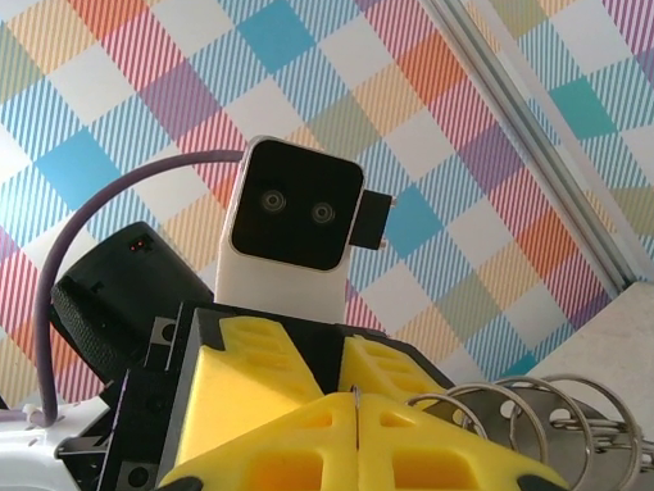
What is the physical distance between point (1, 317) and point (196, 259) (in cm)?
28.2

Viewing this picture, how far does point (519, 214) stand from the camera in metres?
0.825

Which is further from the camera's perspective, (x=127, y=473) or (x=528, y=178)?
(x=528, y=178)

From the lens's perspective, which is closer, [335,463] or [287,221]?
[335,463]

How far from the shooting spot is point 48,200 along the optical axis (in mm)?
731

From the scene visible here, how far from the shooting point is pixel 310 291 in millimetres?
187

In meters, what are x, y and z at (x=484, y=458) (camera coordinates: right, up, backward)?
(0.021, -0.028, -0.067)

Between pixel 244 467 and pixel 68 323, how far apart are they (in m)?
0.252

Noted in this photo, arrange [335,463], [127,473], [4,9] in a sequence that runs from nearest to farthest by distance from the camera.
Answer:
[335,463], [127,473], [4,9]

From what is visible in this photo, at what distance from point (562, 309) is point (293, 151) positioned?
0.803 metres

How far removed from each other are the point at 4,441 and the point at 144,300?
0.501 feet

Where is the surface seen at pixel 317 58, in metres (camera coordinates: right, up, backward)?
(-0.014, 0.288, -0.766)

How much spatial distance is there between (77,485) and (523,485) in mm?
294

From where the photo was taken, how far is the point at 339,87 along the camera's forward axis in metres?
0.773

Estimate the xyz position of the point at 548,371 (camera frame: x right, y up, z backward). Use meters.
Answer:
(0.332, -0.188, -0.744)

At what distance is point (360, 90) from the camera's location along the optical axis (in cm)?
77.7

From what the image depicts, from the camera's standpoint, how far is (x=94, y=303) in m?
0.280

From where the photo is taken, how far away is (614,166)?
693mm

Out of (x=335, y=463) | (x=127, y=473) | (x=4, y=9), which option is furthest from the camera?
(x=4, y=9)

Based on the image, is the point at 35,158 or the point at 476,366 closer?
the point at 35,158

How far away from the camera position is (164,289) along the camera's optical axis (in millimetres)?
288

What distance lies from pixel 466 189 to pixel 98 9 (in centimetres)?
61.3

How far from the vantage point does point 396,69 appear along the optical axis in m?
0.782
